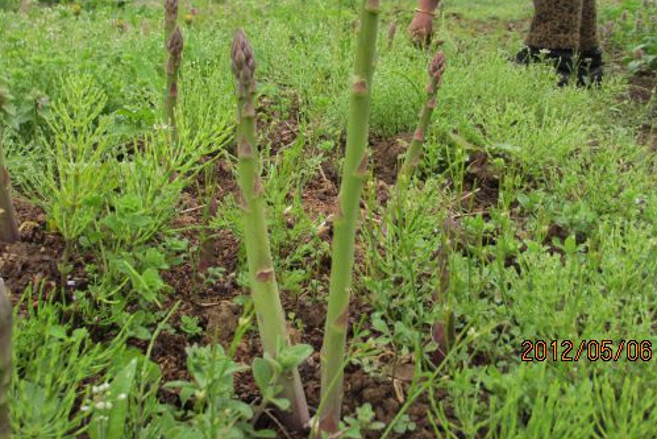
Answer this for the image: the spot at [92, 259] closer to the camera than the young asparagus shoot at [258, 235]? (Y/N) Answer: N.
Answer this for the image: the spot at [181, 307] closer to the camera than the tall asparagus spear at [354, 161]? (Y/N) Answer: N.
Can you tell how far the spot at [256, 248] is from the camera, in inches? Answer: 15.8 in.
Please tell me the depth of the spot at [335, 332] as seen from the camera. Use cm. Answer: 39.8 cm.
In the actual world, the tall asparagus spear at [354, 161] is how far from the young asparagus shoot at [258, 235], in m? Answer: 0.062 m.
